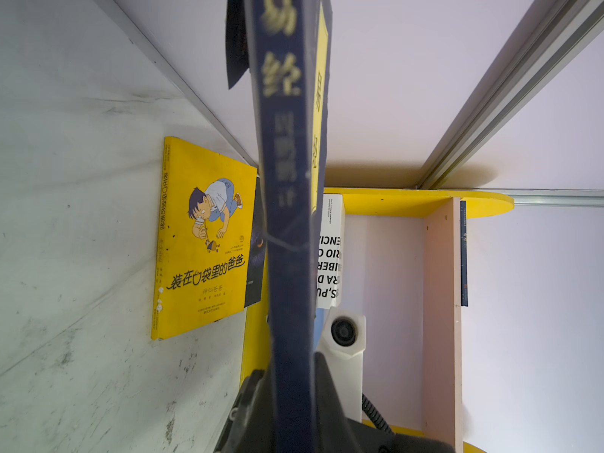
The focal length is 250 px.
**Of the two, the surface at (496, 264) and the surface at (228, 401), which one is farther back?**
surface at (496, 264)

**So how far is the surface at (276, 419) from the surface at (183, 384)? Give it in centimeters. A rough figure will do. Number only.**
35

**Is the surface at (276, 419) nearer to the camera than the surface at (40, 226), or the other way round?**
surface at (276, 419)

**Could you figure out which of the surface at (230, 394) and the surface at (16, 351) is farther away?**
surface at (230, 394)

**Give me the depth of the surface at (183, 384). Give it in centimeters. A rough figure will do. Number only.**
34

